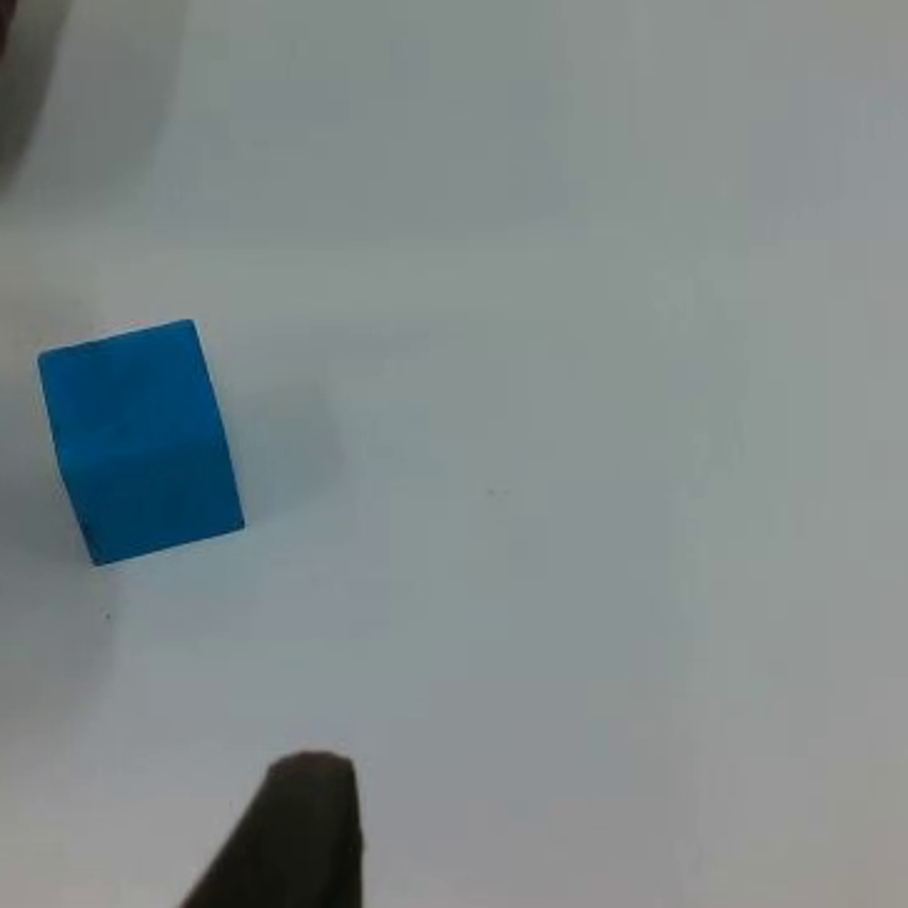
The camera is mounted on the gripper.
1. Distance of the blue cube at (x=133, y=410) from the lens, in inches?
17.7 in
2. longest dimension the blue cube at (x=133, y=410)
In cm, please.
6.7 cm
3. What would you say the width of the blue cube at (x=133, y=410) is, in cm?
4.8 cm
